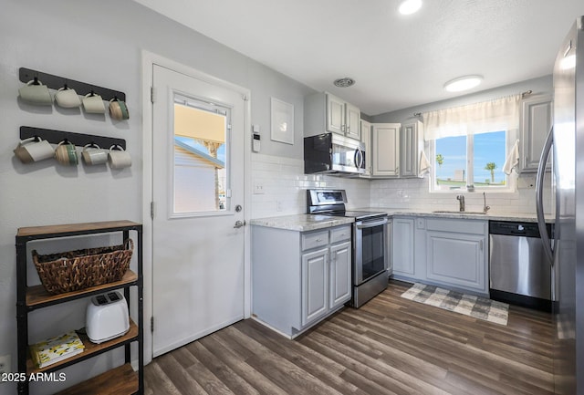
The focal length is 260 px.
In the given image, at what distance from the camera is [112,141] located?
1.61 m

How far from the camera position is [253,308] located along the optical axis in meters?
2.47

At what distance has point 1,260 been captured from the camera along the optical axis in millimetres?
1296

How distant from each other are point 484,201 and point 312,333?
2807 mm

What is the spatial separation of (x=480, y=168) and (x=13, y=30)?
448 centimetres

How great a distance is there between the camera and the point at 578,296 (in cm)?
105

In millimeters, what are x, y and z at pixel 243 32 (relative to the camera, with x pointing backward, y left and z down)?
(-2082, 396, -1341)

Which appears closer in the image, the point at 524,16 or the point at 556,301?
the point at 556,301

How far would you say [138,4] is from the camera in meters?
1.75

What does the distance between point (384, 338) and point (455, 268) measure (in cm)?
149

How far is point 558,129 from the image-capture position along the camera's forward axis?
1279 mm

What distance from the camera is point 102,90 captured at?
62.2 inches

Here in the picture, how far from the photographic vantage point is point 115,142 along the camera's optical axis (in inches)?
63.9

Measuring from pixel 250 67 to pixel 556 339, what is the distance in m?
2.97

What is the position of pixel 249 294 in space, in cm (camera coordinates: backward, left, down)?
(-246, 41, 93)

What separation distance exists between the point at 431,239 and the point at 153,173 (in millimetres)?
3093

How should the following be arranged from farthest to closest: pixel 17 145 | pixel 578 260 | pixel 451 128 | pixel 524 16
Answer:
1. pixel 451 128
2. pixel 524 16
3. pixel 17 145
4. pixel 578 260

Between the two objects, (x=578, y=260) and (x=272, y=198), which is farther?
(x=272, y=198)

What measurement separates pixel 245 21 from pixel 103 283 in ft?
6.53

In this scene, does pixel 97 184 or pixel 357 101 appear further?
pixel 357 101

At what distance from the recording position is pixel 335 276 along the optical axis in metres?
2.39

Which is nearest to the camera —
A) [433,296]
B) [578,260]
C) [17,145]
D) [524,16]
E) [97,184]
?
[578,260]

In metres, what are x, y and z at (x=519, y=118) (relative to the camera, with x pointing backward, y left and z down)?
(-2.85, -2.53, -0.88)
